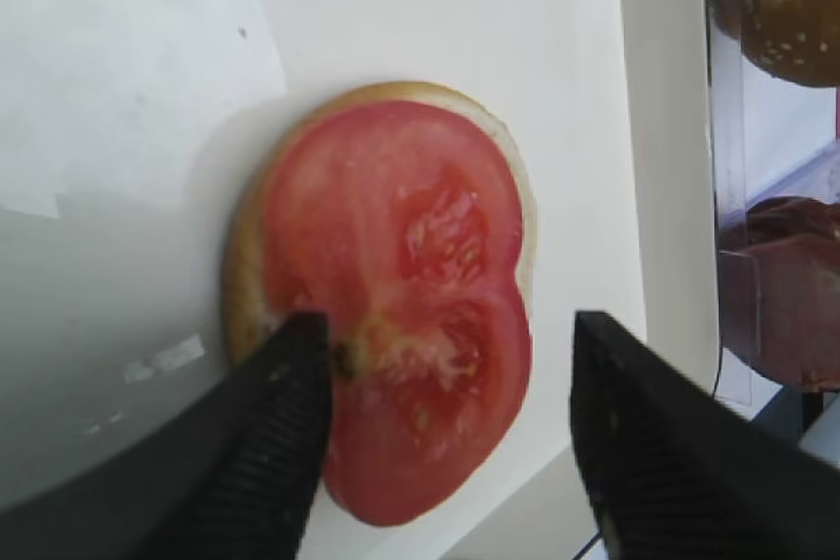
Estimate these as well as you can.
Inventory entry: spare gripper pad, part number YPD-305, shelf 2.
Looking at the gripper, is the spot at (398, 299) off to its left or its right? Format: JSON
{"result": "left"}

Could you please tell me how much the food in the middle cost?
I'm sorry, but the photo doesn't show what it cost.

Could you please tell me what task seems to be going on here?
Assembling a sandwich or burger

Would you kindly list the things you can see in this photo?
I can see a tomato slice on a piece of bread, a white surface, dark gripper fingers, a seeded bun and some dark reddish items at the right edge.

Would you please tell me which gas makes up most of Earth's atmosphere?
Nitrogen

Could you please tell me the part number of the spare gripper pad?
YPD-305

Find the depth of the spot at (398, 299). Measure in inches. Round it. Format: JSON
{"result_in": 5}

